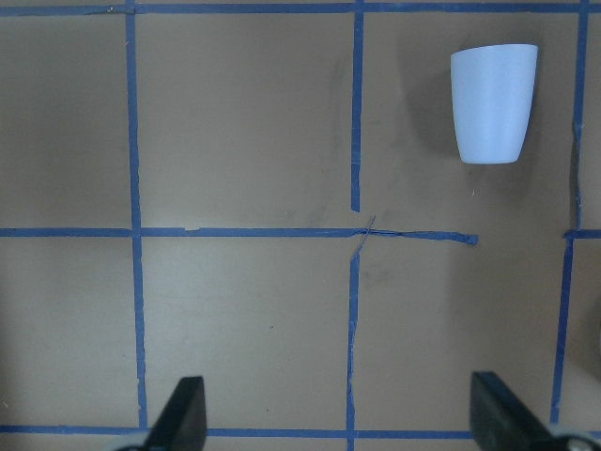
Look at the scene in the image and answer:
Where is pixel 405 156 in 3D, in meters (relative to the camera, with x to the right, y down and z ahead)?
(0.114, -0.077, 0.479)

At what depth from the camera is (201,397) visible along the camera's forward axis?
14.3 cm

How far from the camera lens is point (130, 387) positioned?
1.687 feet

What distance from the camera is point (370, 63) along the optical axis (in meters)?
0.47

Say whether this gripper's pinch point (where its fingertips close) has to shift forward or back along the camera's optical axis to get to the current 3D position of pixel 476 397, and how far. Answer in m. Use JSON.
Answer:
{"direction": "back", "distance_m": 0.020}

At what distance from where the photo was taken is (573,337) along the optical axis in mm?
500

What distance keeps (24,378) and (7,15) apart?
0.41 meters

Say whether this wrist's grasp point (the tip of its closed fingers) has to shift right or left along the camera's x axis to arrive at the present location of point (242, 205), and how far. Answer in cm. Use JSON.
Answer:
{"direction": "left", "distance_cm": 7.8}

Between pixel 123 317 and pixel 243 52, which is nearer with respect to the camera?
pixel 243 52

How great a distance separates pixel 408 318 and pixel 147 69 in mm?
400

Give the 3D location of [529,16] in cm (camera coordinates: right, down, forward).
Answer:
(24.2, -22.4, 46.1)

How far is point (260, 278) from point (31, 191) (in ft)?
0.90

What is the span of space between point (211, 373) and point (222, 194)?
0.21 metres

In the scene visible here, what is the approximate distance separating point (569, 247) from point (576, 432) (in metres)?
0.22

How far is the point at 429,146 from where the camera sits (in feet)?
1.57

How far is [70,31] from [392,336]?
48.9 centimetres

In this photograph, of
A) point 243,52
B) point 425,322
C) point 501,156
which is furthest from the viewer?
point 425,322

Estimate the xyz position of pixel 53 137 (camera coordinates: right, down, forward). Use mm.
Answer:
(-274, -99, 481)

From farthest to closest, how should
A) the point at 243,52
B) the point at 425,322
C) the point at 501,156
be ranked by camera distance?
the point at 425,322, the point at 243,52, the point at 501,156

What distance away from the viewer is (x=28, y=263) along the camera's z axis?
0.50 m

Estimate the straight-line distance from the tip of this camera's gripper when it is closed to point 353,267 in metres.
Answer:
0.34

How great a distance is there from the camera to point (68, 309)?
504 mm

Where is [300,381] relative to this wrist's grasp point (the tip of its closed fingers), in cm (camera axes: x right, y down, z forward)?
(-1.3, 12.4, 35.0)

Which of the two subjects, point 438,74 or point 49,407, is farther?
point 49,407

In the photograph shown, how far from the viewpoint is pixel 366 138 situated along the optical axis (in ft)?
1.56

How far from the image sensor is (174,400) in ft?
0.42
